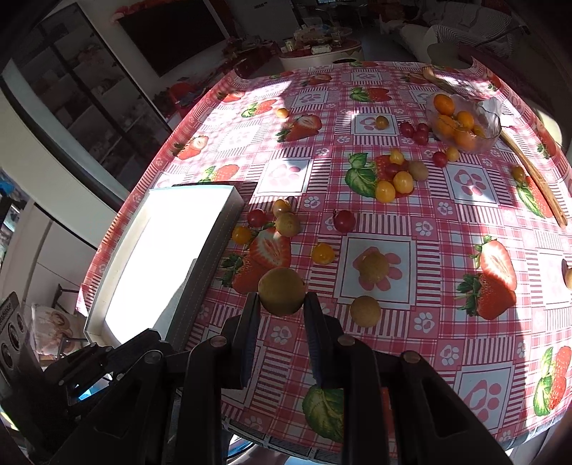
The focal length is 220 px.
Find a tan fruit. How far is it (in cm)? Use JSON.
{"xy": [281, 288], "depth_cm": 11.4}
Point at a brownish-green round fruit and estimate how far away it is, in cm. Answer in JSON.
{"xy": [286, 223], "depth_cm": 22.3}
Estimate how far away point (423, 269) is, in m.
0.17
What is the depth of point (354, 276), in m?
0.20
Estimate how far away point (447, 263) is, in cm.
16.4
